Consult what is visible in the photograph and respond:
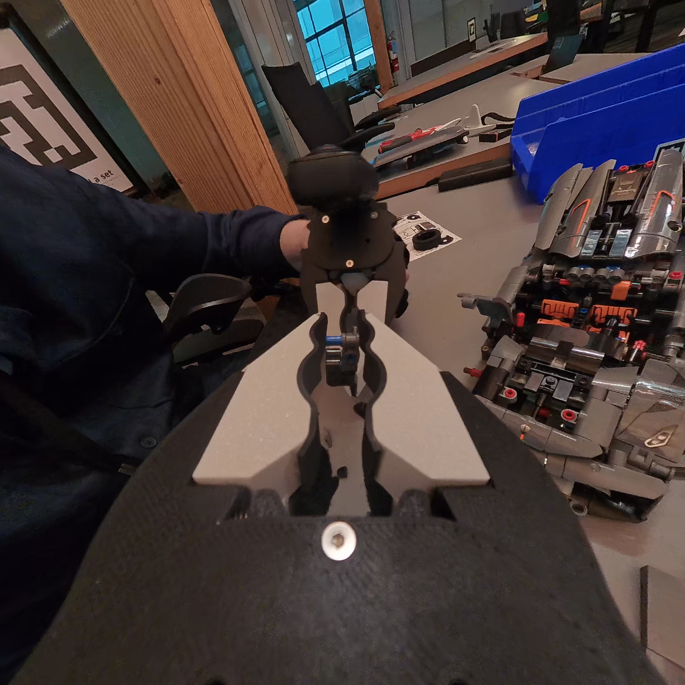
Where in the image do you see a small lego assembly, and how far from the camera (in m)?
(339, 355), 0.140 m

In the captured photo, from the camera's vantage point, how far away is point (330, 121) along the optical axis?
59.07 inches

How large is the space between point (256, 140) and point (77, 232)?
48.1cm

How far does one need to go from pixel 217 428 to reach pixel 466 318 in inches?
11.37

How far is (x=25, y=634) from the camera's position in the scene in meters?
0.273

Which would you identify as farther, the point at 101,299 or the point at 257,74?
the point at 257,74

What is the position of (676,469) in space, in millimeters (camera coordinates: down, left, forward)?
(72, -188, 162)

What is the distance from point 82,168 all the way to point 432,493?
0.863 meters

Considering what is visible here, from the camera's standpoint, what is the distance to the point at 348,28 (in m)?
4.646

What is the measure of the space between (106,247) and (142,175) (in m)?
3.326

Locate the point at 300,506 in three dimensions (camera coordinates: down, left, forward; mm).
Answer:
(126, 32, 221)

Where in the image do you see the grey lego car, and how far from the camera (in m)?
(600, 352), 0.183 m

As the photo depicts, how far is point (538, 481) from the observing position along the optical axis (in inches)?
2.48

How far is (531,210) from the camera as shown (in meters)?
0.417

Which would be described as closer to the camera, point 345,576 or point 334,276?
point 345,576

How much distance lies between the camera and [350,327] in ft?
0.849

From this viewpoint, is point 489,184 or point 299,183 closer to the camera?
point 299,183

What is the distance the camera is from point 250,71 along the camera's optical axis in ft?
11.941

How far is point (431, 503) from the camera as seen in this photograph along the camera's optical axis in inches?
2.48
